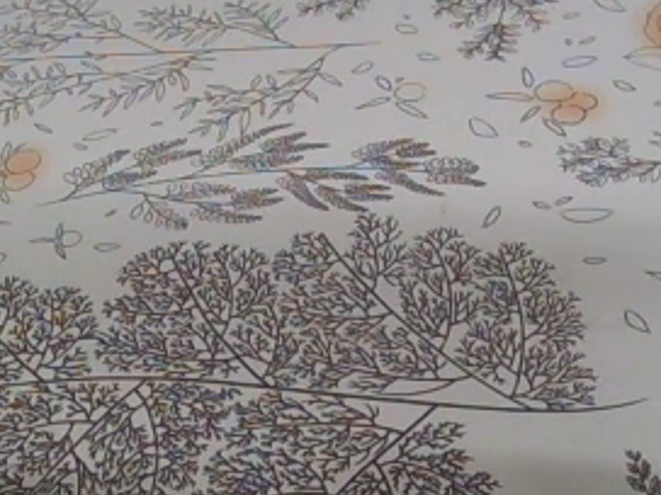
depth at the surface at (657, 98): 249 mm.
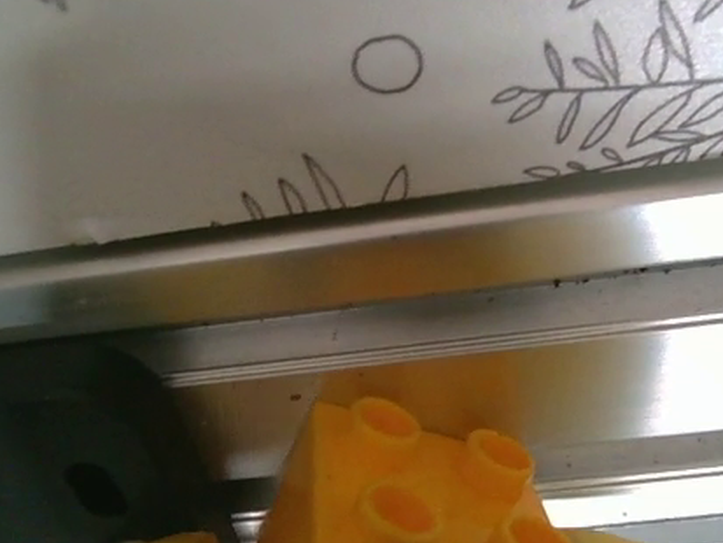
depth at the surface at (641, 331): 82 mm.
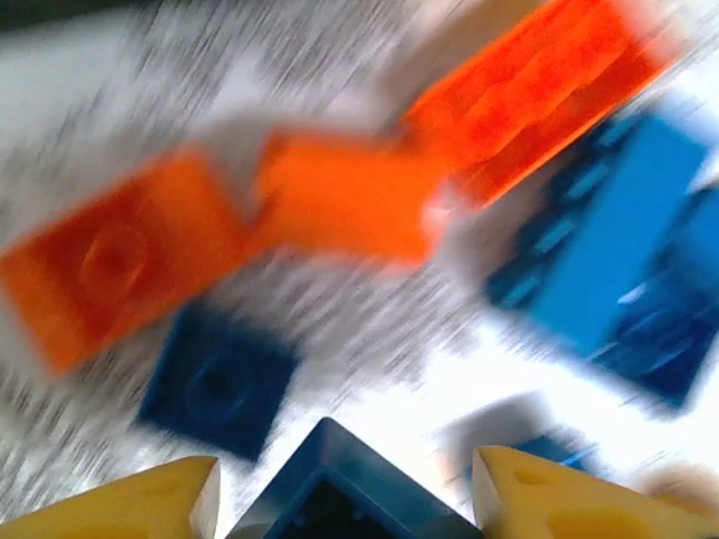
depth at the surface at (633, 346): 152 mm.
